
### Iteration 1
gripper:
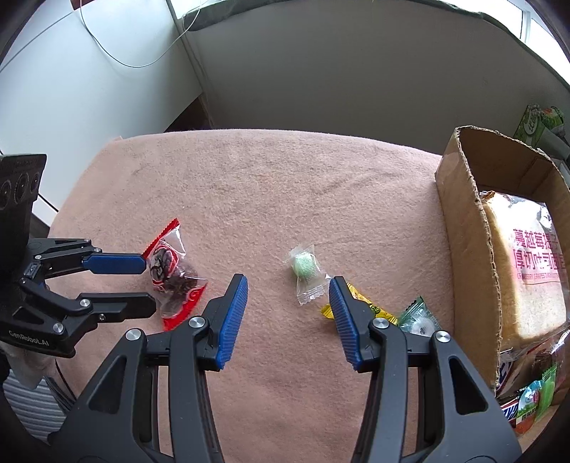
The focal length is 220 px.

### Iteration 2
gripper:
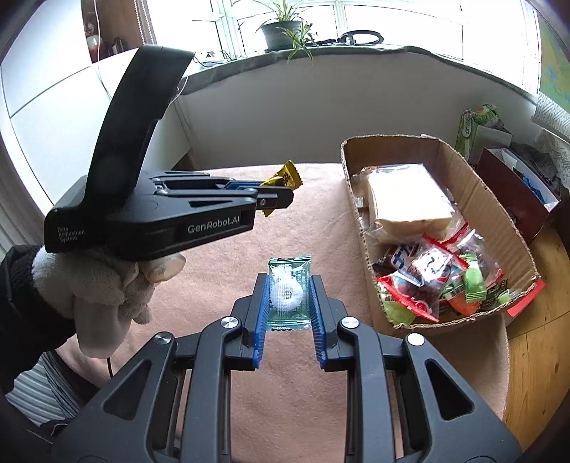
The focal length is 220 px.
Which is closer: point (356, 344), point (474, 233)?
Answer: Should be point (356, 344).
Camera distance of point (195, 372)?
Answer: I'd estimate 5 cm.
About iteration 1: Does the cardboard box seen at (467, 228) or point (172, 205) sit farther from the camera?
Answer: Point (172, 205) lies farther out.
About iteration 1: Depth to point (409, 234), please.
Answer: Somewhere near 15 cm.
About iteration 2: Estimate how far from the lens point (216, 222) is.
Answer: The camera is 11 cm from point (216, 222).
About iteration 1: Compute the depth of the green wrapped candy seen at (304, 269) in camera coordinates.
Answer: Roughly 14 cm.
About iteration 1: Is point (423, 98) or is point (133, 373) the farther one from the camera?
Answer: point (423, 98)
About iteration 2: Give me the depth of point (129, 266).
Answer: Estimated at 9 cm.
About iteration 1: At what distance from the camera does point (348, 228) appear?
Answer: Approximately 16 cm.
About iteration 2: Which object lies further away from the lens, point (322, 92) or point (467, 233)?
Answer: Point (322, 92) is more distant.
